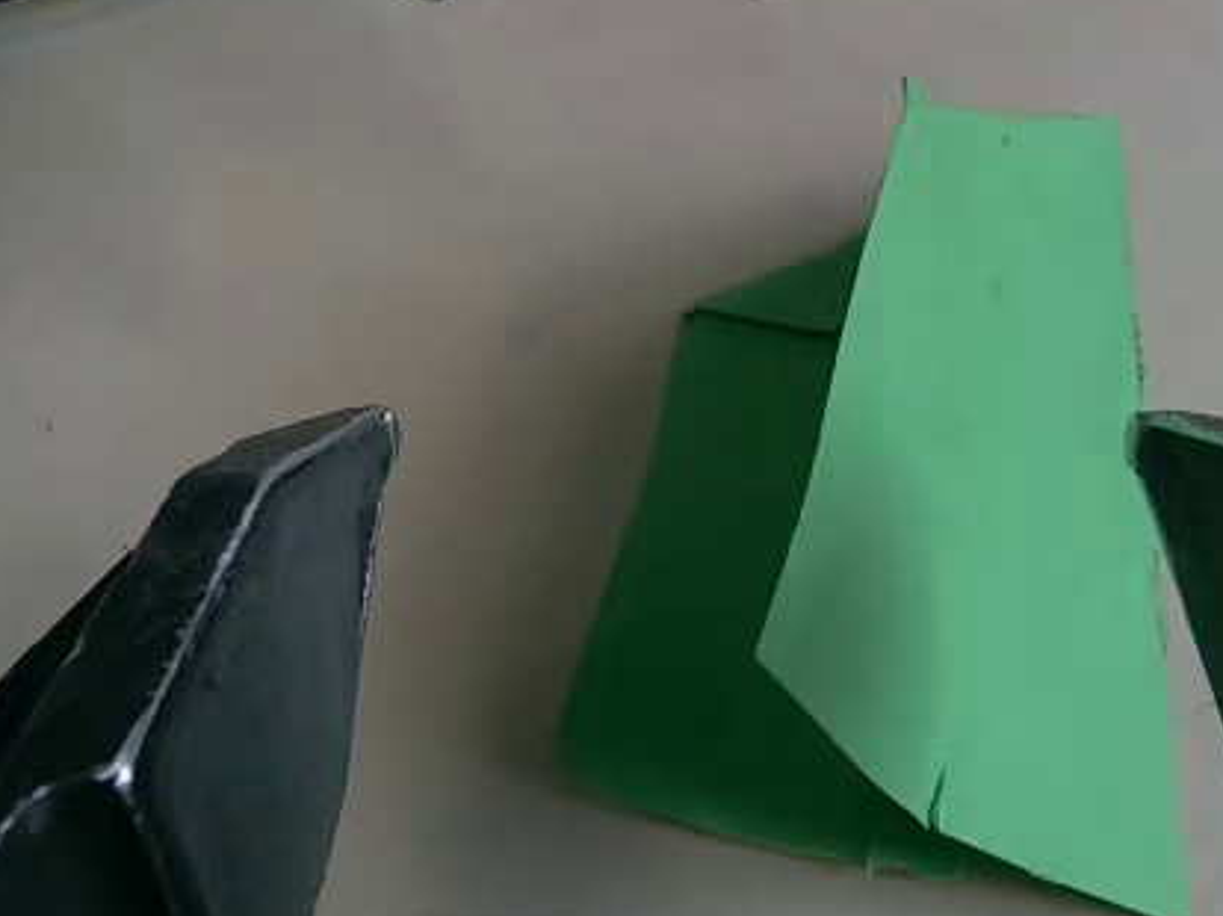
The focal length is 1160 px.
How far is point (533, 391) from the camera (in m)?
0.157
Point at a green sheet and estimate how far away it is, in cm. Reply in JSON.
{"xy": [875, 651], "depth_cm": 11.6}
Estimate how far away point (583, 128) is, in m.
0.196
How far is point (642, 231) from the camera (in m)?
0.179
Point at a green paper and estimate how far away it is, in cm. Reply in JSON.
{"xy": [967, 607], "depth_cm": 12.4}
